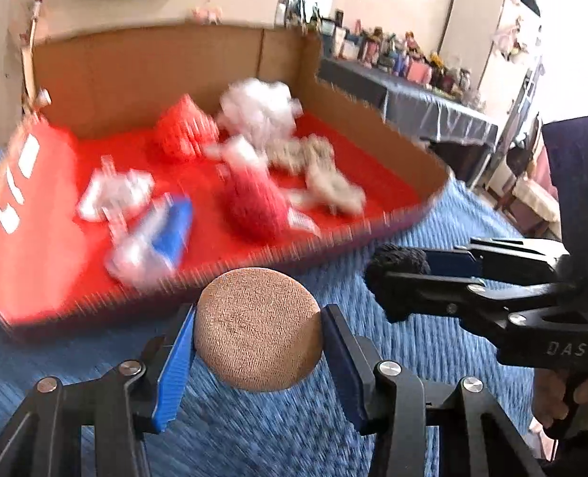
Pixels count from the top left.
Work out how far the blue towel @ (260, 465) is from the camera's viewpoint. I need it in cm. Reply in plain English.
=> Close to 11.2 centimetres.
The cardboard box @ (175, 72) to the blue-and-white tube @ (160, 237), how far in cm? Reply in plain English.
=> Straight line: 23.6 centimetres.
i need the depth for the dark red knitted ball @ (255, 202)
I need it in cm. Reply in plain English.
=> Its depth is about 20.6 centimetres.
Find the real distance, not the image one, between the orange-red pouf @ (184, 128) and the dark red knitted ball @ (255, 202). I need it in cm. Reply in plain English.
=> About 11.3 centimetres.
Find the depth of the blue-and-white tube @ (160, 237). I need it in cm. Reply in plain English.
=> I'd estimate 16.3 centimetres.
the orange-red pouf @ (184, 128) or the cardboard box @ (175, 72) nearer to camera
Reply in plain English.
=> It's the orange-red pouf.
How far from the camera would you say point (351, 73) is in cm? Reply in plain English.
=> 94.2 centimetres, roughly.
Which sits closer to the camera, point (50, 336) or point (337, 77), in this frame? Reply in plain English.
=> Point (50, 336), I think.
